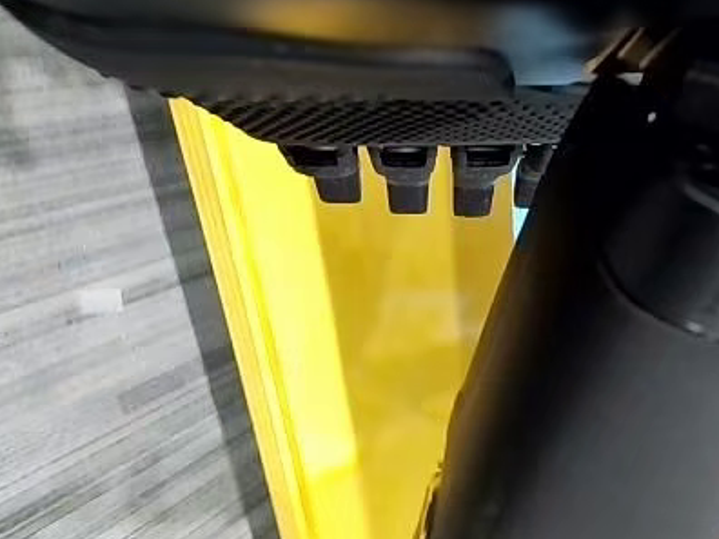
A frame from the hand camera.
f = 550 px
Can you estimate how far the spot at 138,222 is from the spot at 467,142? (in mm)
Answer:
Roughly 632 mm.
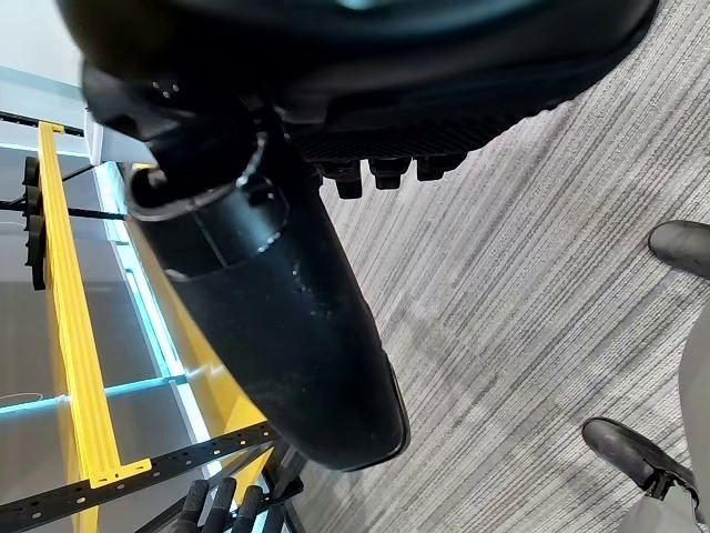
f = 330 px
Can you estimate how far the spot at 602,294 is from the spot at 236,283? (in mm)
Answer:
Roughly 653 mm.
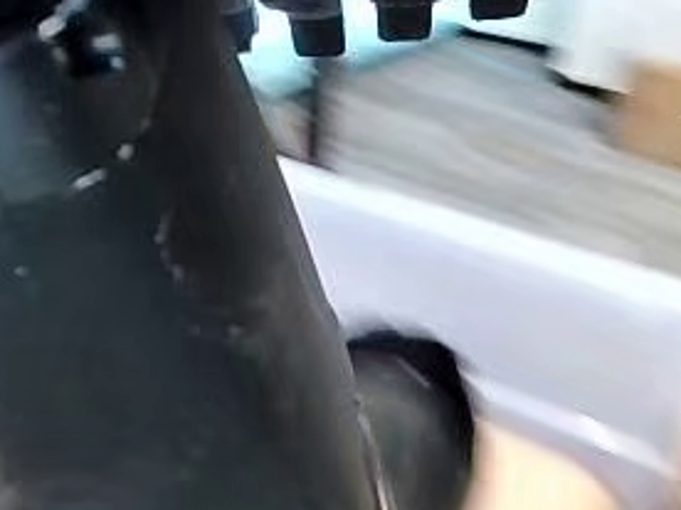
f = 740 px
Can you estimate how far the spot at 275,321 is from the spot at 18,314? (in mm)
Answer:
Roughly 24 mm.
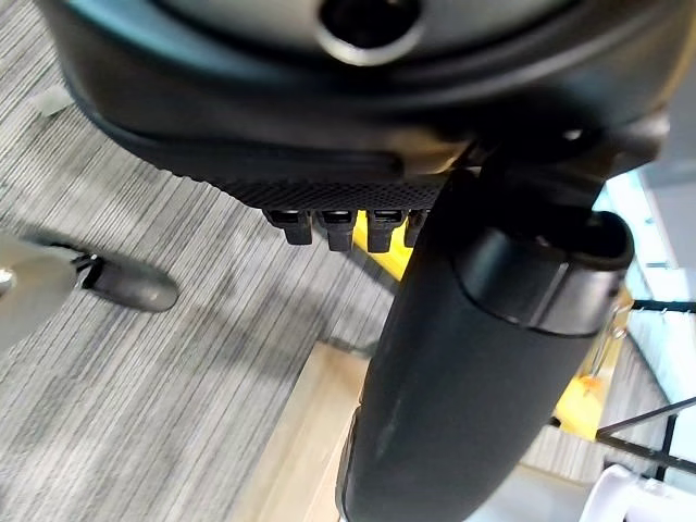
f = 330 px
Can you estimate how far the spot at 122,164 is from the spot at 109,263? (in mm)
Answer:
Roughly 146 mm.
